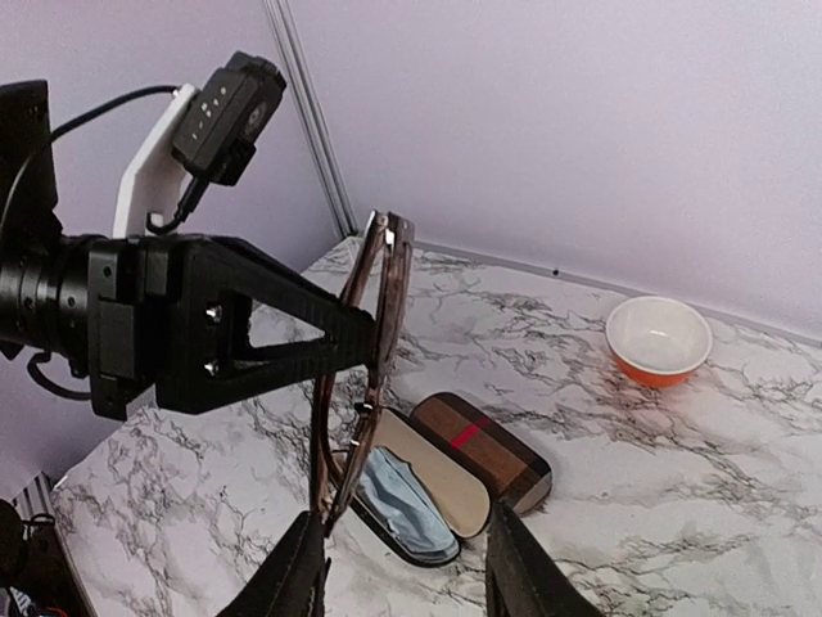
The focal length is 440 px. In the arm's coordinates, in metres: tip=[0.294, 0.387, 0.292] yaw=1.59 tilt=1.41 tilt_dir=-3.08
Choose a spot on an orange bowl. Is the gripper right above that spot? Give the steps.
Orange bowl: at (660, 339)
Where the gripper would land: below the picture
Offset right in the picture ~ 0.238 m
Offset up in the picture ~ 0.282 m
Picture right, in the arm's axes = (cos(yaw), sin(yaw)) = (cos(1.59), sin(1.59)) = (-0.019, 1.000)
Picture up, in the arm's axes = (-sin(yaw), cos(yaw)) = (-1.000, -0.019)
Move = offset right * picture right + offset up * picture up = 0.238 * (-0.019, 1.000) + 0.282 * (-1.000, -0.019) = (-0.287, 0.233) m
Goal = tip + move = (0.294, 0.387) + (-0.287, 0.233) = (0.007, 0.620) m
Distance to move = sqrt((-0.287)**2 + 0.233**2) = 0.370 m
Lined up (within 0.02 m)? 0.370 >= 0.02, so no
